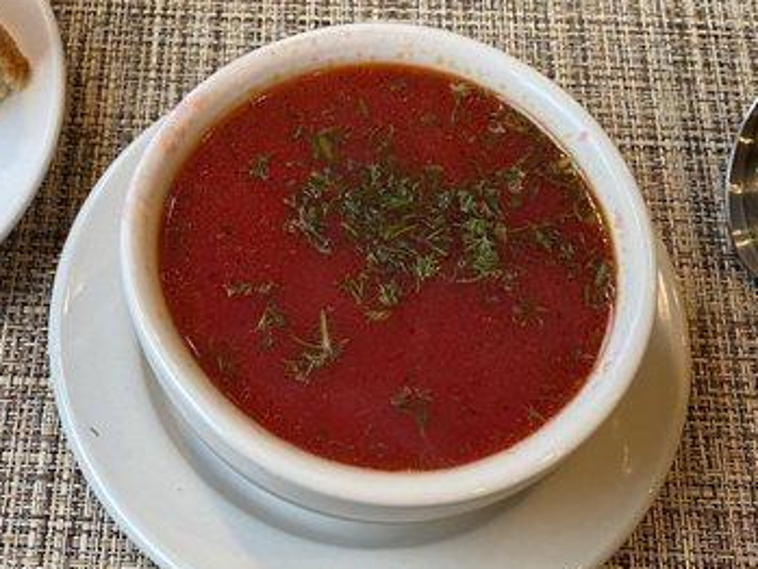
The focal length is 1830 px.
Camera-to-white ceramic soup bowl at (x=292, y=459) range (meters)? Roughly is fine. Digits only.
Answer:
0.41
How far does the camera sit from point (x=733, y=140) (meters)? Roughly is fine. Digits only.
Answer:
0.53
What distance separates the white plate at (x=329, y=550) from the camera (meters)? Roughly is fine. Digits only.
Answer:
0.44
